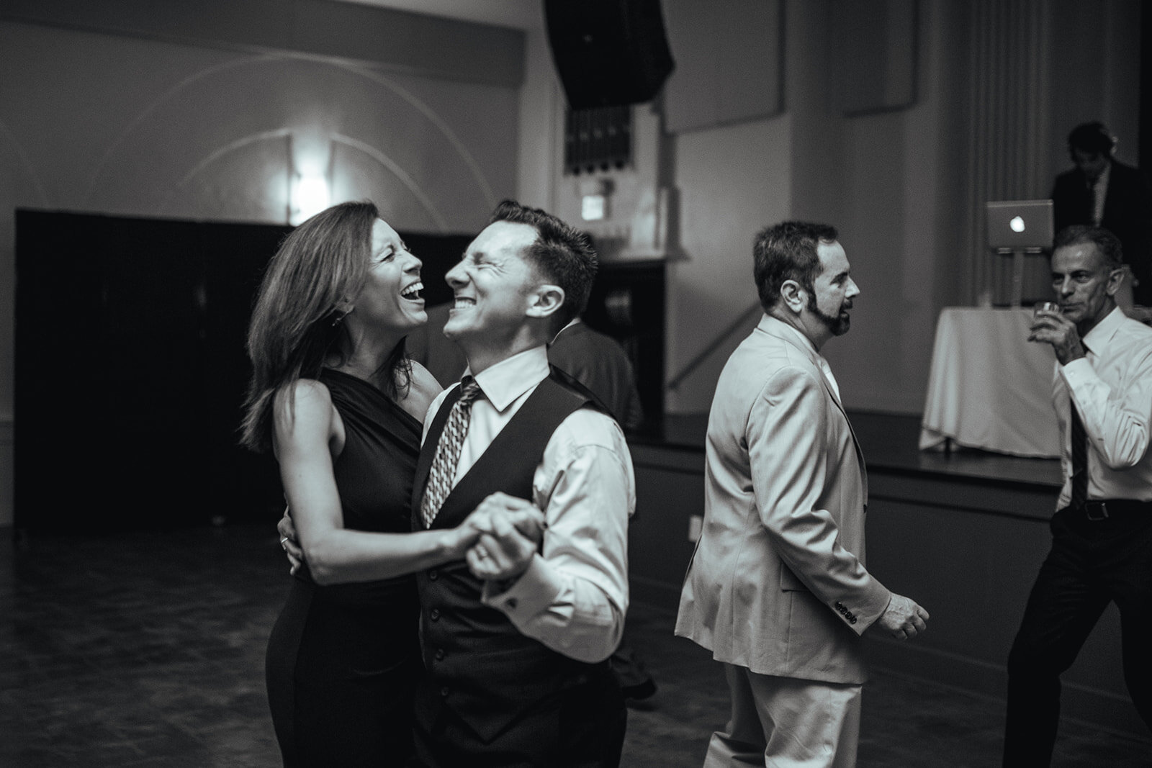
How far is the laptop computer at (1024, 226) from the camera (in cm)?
601.6
